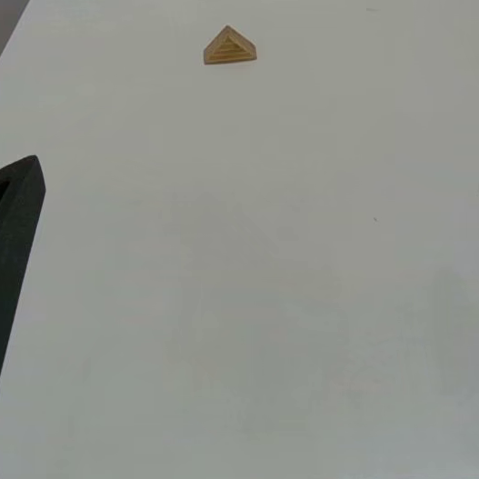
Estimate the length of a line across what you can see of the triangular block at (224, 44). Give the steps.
Physical span ≈ 3.9 cm
Edges: (208, 46), (251, 41)
Span in the image = √((251 - 208)² + (46 - 41)²) = 43 px
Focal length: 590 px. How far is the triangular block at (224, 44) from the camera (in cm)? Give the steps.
Distance from the camera = focal length · physical span / span in the image = 590 · 3.9 / 43 = 53.5 cm
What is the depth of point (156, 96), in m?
0.503
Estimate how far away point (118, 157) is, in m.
0.449
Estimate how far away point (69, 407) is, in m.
0.308
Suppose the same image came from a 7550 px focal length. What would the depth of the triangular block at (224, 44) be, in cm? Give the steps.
Distance from the camera = focal length · physical span / span in the image = 7550 · 3.9 / 43 = 684.8 cm
